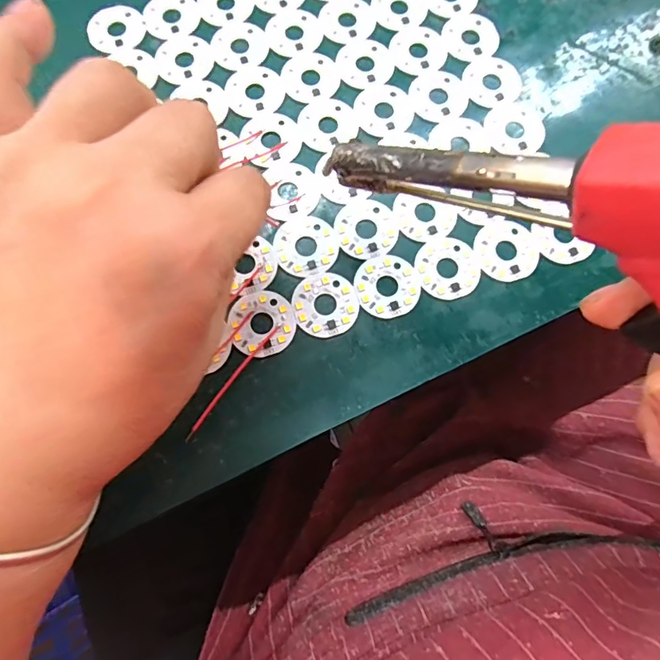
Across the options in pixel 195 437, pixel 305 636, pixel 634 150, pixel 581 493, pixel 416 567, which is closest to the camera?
pixel 634 150

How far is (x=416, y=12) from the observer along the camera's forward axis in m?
0.270

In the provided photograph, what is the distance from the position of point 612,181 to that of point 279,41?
20.8cm

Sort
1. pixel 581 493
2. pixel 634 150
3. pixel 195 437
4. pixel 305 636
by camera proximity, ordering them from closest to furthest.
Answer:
pixel 634 150 → pixel 195 437 → pixel 305 636 → pixel 581 493

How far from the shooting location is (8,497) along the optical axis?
0.439 feet

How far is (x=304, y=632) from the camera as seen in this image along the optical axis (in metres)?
0.247

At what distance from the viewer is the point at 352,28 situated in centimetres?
26.6

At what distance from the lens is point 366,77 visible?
0.845 feet

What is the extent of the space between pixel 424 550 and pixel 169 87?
0.286 m

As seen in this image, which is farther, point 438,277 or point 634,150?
point 438,277

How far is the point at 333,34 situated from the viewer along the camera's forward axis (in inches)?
10.41

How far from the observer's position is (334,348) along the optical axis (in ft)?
0.729

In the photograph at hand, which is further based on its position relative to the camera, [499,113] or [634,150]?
[499,113]

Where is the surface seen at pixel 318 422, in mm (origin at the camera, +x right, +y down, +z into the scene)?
(-5, 41, 216)

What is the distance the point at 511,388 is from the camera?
0.359m

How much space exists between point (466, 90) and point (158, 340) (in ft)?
0.709

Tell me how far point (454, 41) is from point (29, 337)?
0.852 ft

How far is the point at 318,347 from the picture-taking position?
222 mm

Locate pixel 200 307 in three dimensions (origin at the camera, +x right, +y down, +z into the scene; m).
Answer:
(-0.038, -0.007, 0.141)

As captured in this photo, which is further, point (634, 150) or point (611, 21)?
point (611, 21)

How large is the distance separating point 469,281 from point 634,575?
14.4 centimetres

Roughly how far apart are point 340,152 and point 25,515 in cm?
16.2

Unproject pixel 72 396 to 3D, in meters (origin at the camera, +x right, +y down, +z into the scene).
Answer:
(-0.073, 0.019, 0.136)
